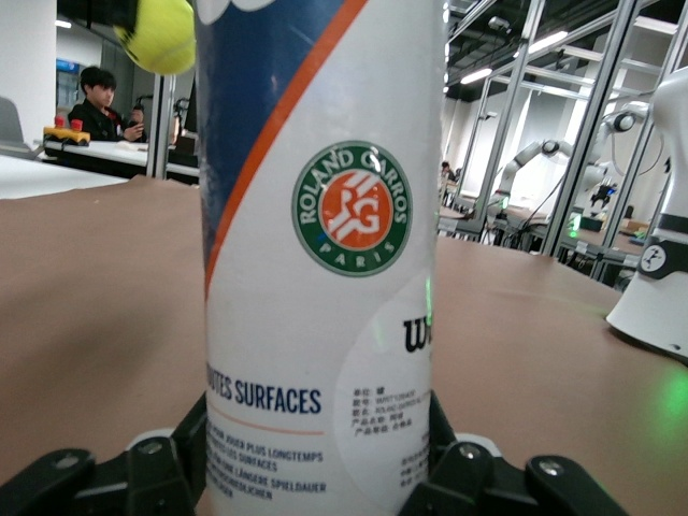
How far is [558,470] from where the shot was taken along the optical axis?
0.101 meters

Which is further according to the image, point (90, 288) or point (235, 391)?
point (90, 288)

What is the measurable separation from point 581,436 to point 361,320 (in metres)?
0.316

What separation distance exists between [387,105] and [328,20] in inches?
0.87

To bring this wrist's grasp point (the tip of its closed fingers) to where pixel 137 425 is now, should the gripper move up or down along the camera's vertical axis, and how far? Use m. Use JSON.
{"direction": "down", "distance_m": 0.033}

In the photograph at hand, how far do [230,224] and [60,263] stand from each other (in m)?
0.460

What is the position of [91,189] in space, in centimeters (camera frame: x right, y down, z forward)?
(-53.7, -15.4, 87.0)

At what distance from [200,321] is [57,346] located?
11.4 centimetres

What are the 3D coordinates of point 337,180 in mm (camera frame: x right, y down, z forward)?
(-2, -19, 96)

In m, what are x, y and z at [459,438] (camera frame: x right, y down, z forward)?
(0.038, 0.060, 0.141)

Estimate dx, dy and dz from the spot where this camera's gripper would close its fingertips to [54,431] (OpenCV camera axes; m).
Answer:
(-0.150, 0.030, 0.062)

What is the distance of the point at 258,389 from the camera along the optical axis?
10.2 centimetres

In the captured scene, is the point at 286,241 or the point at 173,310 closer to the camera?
the point at 286,241

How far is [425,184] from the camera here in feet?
0.347

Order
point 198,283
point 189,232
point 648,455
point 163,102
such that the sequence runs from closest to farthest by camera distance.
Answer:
point 648,455 → point 198,283 → point 189,232 → point 163,102

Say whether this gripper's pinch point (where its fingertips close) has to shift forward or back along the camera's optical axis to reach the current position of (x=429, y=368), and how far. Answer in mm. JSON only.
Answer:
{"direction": "back", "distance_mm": 47}

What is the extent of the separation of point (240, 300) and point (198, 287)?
39.6 centimetres

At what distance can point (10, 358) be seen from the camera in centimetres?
28.0

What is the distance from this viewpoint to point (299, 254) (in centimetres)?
9.7

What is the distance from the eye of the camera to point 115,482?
10.4cm

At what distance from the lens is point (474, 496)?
89 mm

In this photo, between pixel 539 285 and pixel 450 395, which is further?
pixel 539 285

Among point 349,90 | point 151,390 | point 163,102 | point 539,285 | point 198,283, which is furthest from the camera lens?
point 163,102

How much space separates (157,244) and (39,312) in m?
0.259

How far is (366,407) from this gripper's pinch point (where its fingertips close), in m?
0.068

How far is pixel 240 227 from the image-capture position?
0.100 meters

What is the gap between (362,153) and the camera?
0.097 m
